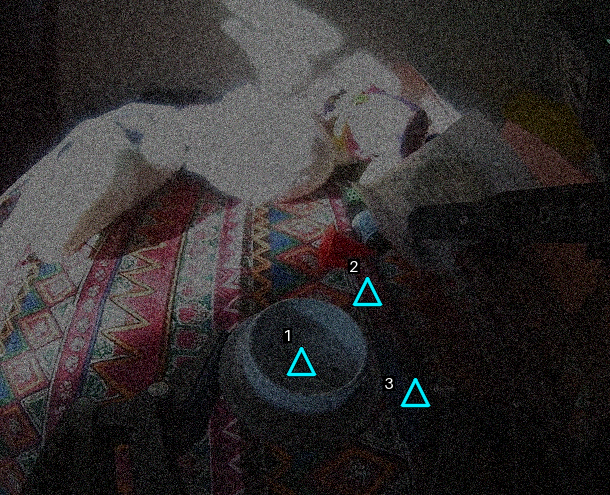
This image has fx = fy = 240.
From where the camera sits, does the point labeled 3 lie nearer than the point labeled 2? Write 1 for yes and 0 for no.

1

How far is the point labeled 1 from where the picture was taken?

Approx. 9.4 centimetres.

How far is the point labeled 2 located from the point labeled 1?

Approx. 8.4 centimetres.

